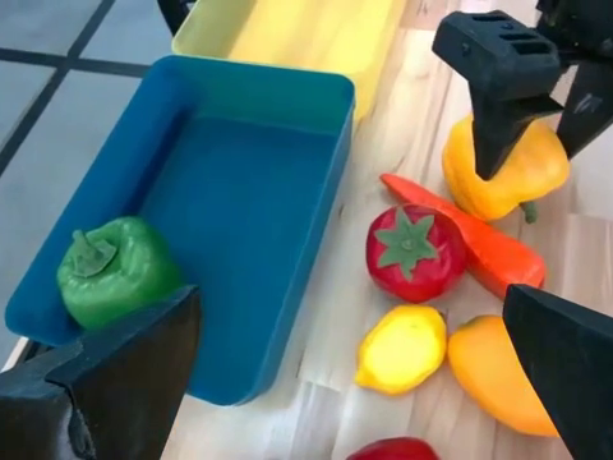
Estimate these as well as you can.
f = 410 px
which one is more distant the spot at (x=90, y=316) or the spot at (x=14, y=35)
a) the spot at (x=90, y=316) b) the spot at (x=14, y=35)
b)
Tell me how far it is between the spot at (x=90, y=316) and the spot at (x=14, y=35).
a) 111.0 cm b) 235.9 cm c) 501.2 cm
b)
What's the depth of the green pepper seen at (x=113, y=271) in this frame?
a) 15.4 cm b) 8.8 cm c) 26.9 cm
c)
From where the camera stands, is the spot at (x=465, y=26) or the spot at (x=432, y=322) closer?
a) the spot at (x=432, y=322) b) the spot at (x=465, y=26)
b)
The spot at (x=293, y=313): more than 45 cm from the lens or not?
a) Yes b) No
b)
